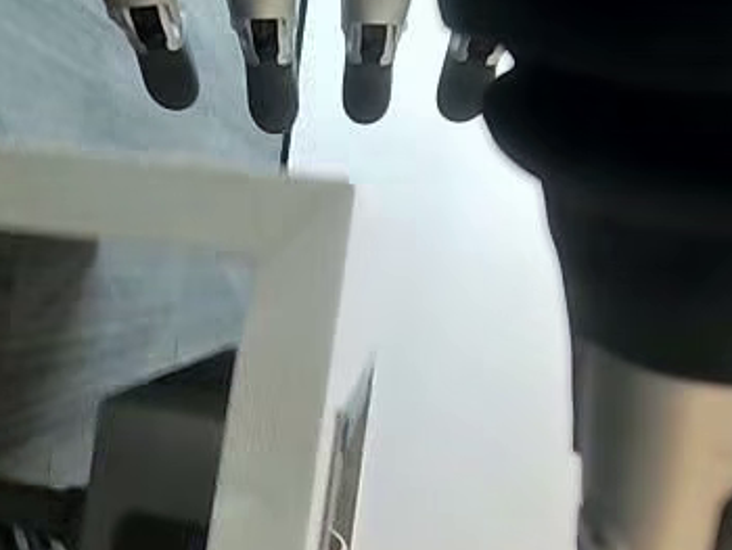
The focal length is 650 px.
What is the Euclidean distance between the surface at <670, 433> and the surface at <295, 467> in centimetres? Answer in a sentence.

The surface at <670, 433> and the surface at <295, 467> sit about 30.9 cm from each other.

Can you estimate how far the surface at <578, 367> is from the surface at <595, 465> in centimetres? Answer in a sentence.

Measured point to point, the surface at <595, 465> and the surface at <578, 367> are 1.6 cm apart.

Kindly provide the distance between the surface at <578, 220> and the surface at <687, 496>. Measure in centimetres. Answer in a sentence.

From the surface at <578, 220> to the surface at <687, 496> it is 3.9 cm.

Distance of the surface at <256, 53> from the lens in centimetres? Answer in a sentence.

From where the picture was taken, the surface at <256, 53> is about 13.6 cm away.

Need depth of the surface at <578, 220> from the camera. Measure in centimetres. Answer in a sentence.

The scene depth at the surface at <578, 220> is 6.6 cm.

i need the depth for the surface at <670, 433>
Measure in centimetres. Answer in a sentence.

The z-distance from the camera to the surface at <670, 433> is 7.5 cm.

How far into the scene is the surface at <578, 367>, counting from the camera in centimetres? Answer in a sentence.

The surface at <578, 367> sits 8.2 cm from the camera.

